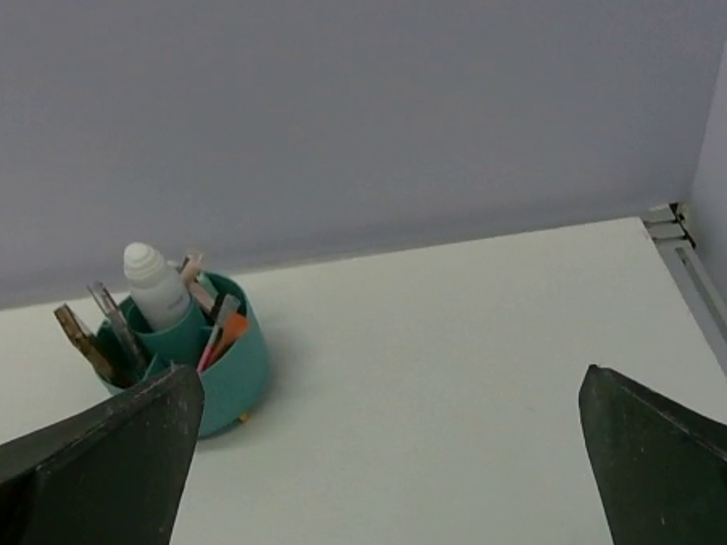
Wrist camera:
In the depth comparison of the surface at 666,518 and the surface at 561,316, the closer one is the surface at 666,518.
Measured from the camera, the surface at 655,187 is seventy-four centimetres away.
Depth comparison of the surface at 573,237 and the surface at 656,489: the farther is the surface at 573,237.
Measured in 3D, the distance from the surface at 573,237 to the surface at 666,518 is sixty-five centimetres.
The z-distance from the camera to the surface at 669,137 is sixty-nine centimetres.
